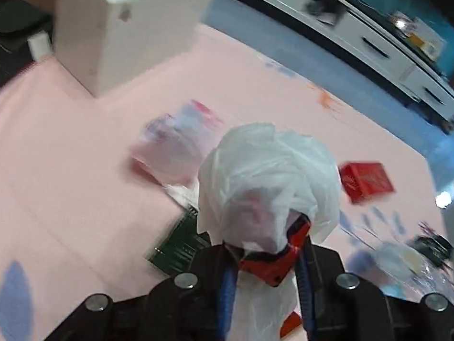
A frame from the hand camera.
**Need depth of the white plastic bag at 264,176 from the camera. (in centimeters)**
That's 10.1 centimeters.

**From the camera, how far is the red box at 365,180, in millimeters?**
Estimated at 400 millimeters.

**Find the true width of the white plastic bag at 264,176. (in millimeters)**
It's about 57 millimeters across.

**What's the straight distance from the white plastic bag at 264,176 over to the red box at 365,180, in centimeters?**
They're about 33.2 centimeters apart.

